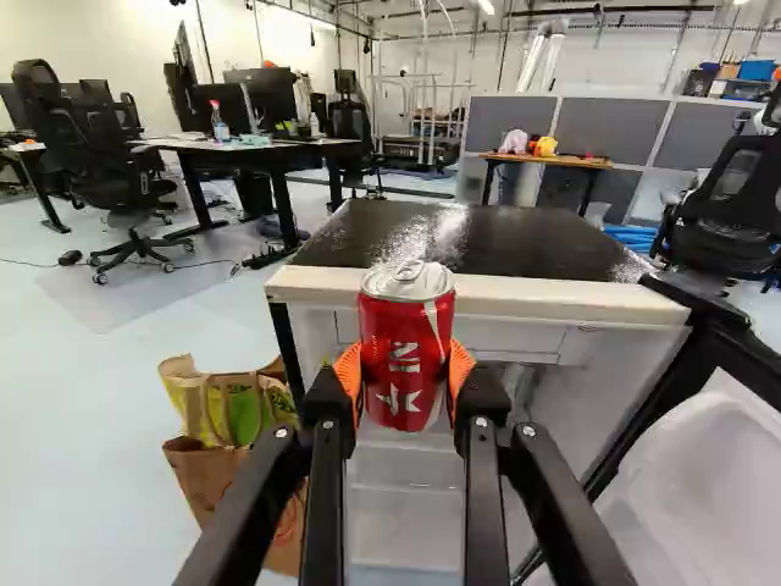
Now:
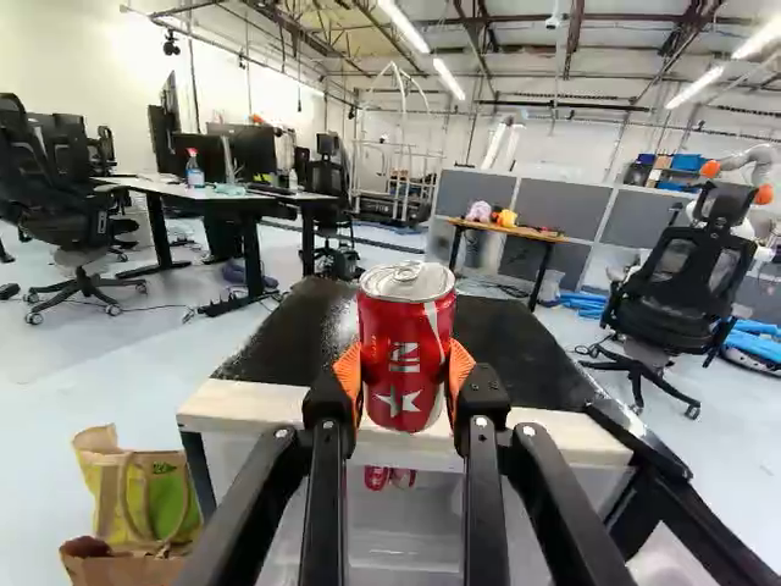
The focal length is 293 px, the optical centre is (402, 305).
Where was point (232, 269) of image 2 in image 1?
[266, 224]
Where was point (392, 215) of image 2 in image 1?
[418, 159]
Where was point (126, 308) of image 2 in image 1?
[178, 265]
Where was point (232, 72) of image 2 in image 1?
[239, 15]
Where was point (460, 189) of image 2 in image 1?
[492, 118]
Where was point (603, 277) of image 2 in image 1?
[655, 205]
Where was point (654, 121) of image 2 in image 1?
[719, 22]
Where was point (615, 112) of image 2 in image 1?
[673, 14]
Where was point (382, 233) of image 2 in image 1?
[409, 180]
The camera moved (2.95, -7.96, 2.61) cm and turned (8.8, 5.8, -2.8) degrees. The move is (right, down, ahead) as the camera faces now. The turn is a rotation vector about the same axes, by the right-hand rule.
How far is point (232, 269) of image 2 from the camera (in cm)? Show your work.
Match in image 1: (266, 224)
Lens distortion: small
Corrected for the turn = (266, 224) rotated by (-8.8, -5.8, 2.8) degrees = (236, 261)
Parallax in y = 261 - 269 = -8 px, too small to triangulate
Depth by eye ~ 276.6 cm
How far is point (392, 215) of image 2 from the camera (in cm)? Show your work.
Match in image 1: (418, 159)
Lens distortion: small
Corrected for the turn = (418, 159) rotated by (-8.8, -5.8, 2.8) degrees = (394, 212)
Parallax in y = 212 - 215 = -3 px, too small to triangulate
Depth by eye ~ 573.0 cm
